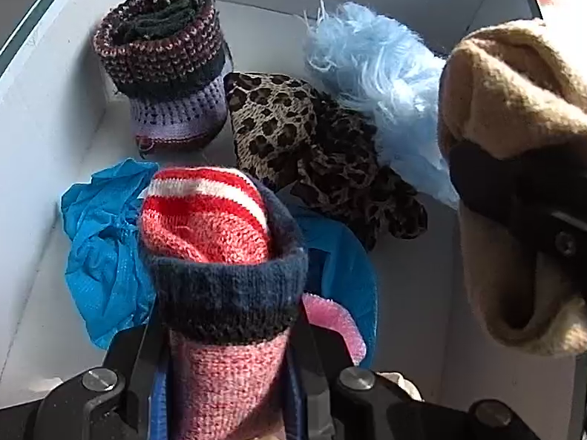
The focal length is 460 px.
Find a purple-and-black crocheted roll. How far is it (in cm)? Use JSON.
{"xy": [168, 73], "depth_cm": 18.7}
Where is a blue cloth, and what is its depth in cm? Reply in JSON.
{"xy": [105, 244], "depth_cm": 18.1}
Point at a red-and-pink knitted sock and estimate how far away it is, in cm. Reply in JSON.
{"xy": [220, 303], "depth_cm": 8.1}
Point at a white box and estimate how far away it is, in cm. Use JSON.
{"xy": [1, 125], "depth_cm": 14.3}
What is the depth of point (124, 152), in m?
0.23
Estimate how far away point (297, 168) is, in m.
0.19
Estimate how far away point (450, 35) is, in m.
0.26
